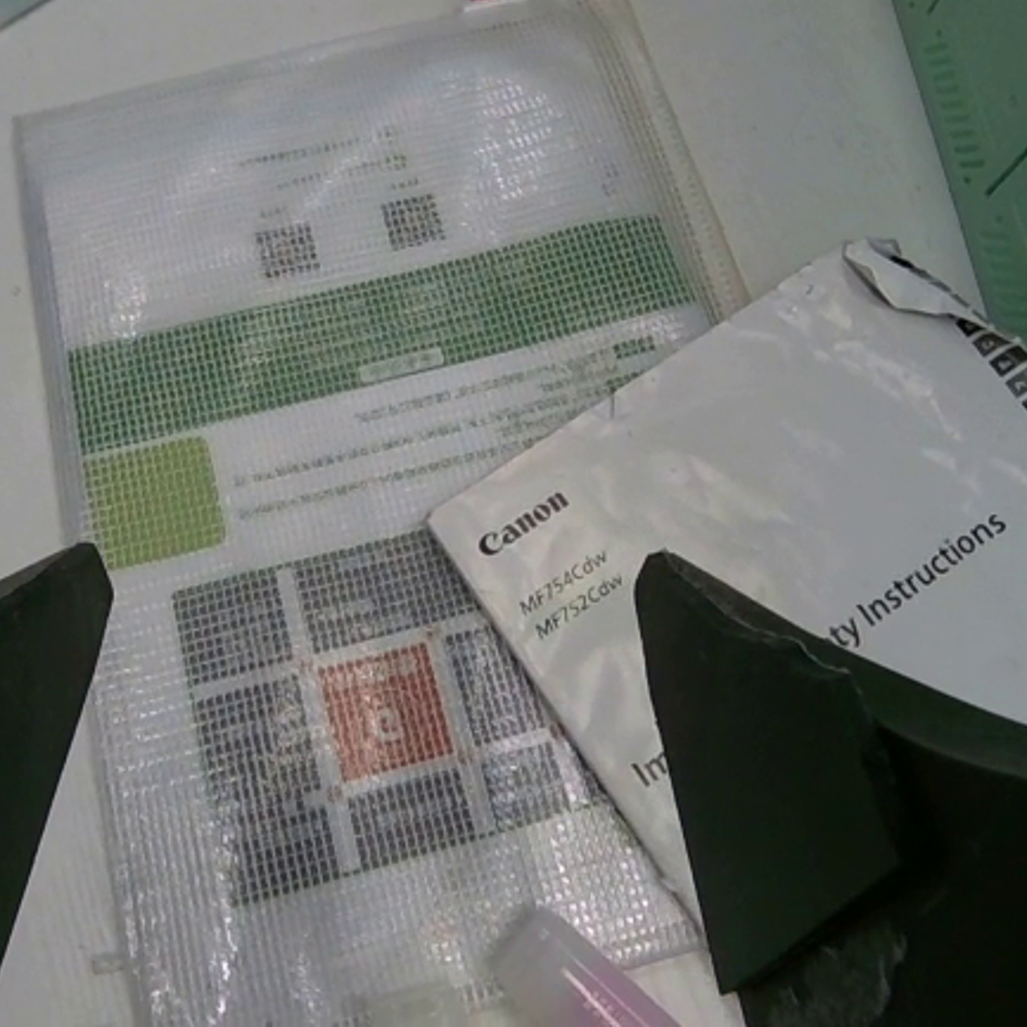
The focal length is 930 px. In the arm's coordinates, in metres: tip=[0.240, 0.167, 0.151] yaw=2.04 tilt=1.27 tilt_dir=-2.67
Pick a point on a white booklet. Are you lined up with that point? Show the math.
White booklet: pixel (859, 456)
Spot straight below the gripper: (383, 695)
Error right in the image ≈ 0.142 m
Error up in the image ≈ 0.068 m
Image right, in the arm's axes = (cos(yaw), sin(yaw)) = (cos(2.04), sin(2.04)) = (-0.452, 0.892)
Image up, in the arm's axes = (-sin(yaw), cos(yaw)) = (-0.892, -0.452)
Move = error right × image right + error up × image up = 0.142 × (-0.452, 0.892) + 0.068 × (-0.892, -0.452) = (-0.125, 0.096) m
Goal = tip + move = (0.240, 0.167) + (-0.125, 0.096) = (0.115, 0.263) m
Length of the move = √((-0.125)² + 0.096²) = 0.158 m
Lined up (within 0.02 m)? 0.158 ≥ 0.02, so no
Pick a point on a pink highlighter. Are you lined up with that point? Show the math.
Pink highlighter: pixel (558, 980)
Spot straight below the gripper: (383, 695)
Error right in the image ≈ 0.047 m
Error up in the image ≈ -0.074 m
Image right, in the arm's axes = (cos(yaw), sin(yaw)) = (cos(2.04), sin(2.04)) = (-0.452, 0.892)
Image up, in the arm's axes = (-sin(yaw), cos(yaw)) = (-0.892, -0.452)
Move = error right × image right + error up × image up = 0.047 × (-0.452, 0.892) + (-0.074) × (-0.892, -0.452) = (0.045, 0.075) m
Goal = tip + move = (0.240, 0.167) + (0.045, 0.075) = (0.285, 0.242) m
Length of the move = √(0.045² + 0.075²) = 0.087 m
Lined up (within 0.02 m)? 0.087 ≥ 0.02, so no
